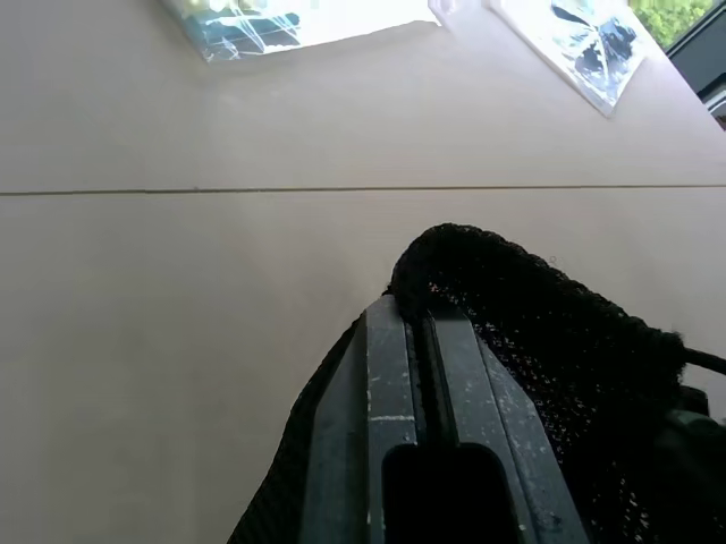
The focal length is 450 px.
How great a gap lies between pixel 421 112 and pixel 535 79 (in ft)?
0.543

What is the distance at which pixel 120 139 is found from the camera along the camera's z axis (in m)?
0.182

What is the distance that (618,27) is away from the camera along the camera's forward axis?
546 millimetres

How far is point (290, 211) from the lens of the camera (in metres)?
0.206

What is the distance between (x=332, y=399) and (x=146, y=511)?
101 millimetres

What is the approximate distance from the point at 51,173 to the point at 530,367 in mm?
175

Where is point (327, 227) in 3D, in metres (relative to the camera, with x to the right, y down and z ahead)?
(-0.017, -0.022, 0.212)

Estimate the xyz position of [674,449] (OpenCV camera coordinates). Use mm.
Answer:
(72, 41, 103)

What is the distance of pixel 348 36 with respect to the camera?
0.946 ft

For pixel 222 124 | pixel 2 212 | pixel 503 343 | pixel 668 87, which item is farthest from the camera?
pixel 668 87

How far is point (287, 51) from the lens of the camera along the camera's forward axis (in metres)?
0.256

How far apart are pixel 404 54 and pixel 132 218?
0.224 m

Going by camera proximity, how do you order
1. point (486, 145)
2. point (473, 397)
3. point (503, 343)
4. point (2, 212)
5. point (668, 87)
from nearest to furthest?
point (473, 397) < point (503, 343) < point (2, 212) < point (486, 145) < point (668, 87)

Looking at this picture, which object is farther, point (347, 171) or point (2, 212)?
point (347, 171)

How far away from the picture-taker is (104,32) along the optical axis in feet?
0.668

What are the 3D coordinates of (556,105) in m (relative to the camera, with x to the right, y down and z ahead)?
(0.165, -0.144, 0.382)

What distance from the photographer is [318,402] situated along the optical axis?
0.221 ft

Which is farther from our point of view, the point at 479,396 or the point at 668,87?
the point at 668,87

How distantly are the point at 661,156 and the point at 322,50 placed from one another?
1.158ft

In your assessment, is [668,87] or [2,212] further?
[668,87]

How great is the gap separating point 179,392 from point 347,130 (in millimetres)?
164

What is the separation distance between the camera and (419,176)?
258 mm

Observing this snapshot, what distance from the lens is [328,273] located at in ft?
0.653
